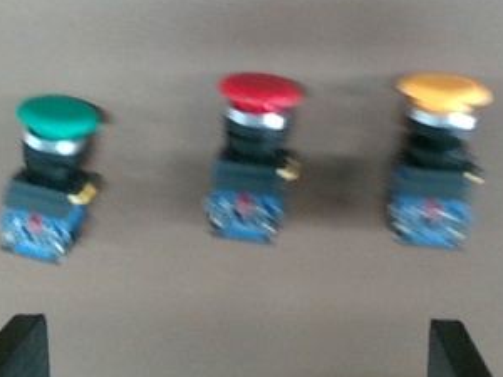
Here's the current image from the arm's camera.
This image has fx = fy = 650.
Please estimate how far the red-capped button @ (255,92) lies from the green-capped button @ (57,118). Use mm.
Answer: 96mm
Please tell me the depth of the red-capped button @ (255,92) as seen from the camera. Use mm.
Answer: 300mm
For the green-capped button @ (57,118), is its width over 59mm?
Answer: No
